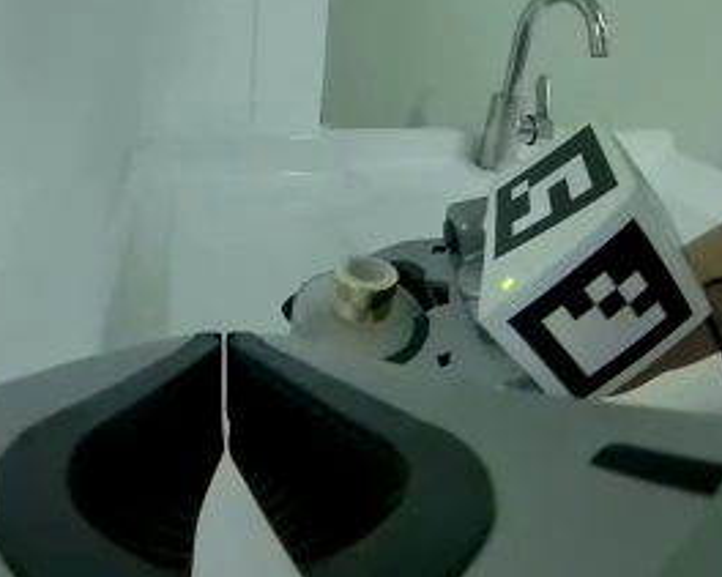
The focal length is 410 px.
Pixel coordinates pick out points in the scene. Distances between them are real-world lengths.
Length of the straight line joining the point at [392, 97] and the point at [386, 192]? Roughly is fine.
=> ~0.27 metres
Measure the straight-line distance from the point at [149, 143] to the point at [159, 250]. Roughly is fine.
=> ~0.20 metres
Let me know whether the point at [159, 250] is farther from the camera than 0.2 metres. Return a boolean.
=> true
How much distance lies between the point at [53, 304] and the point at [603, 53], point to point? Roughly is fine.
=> ~0.91 metres
